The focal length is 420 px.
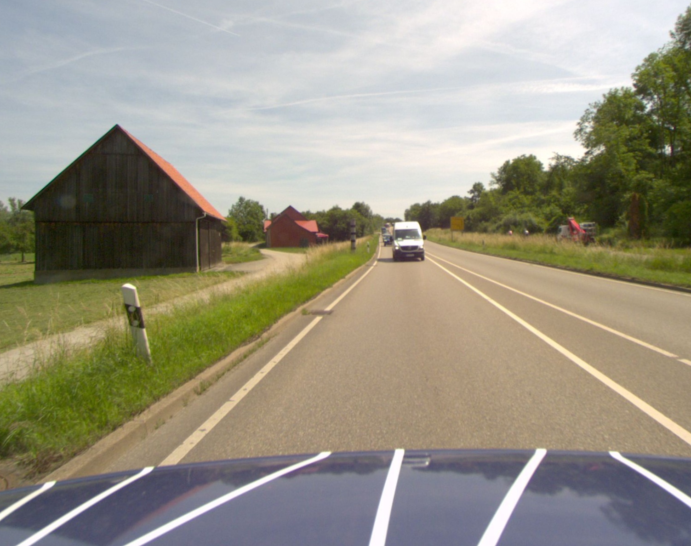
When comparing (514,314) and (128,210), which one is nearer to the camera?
(514,314)

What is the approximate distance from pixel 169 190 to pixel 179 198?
33.4 inches

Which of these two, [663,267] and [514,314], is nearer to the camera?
[514,314]

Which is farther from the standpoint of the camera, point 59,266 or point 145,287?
point 59,266

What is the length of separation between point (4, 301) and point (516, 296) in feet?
81.9

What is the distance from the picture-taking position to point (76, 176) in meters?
31.4

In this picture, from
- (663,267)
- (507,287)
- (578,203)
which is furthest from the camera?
(578,203)

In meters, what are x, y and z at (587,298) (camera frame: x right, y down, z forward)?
(6.04, 0.65, 9.71)

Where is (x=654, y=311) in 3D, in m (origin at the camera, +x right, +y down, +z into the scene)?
(6.41, 0.81, 7.93)

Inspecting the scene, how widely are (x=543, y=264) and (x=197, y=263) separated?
962 inches

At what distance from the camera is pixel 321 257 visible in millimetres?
24776

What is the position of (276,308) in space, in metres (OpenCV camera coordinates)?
(-1.30, 0.69, 8.74)

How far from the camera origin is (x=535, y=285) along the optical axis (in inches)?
504

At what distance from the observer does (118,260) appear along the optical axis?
32.2 m

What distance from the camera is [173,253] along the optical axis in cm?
3258

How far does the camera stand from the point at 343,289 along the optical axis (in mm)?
13817

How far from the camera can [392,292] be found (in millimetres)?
12508

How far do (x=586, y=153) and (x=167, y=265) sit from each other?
4594 centimetres

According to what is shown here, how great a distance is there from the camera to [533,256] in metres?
22.5

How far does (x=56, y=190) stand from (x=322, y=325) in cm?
3063

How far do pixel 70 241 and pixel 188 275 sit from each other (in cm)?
807

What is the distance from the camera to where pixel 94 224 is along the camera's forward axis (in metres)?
31.9

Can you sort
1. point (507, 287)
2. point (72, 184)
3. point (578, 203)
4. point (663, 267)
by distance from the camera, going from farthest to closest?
point (578, 203) → point (72, 184) → point (663, 267) → point (507, 287)
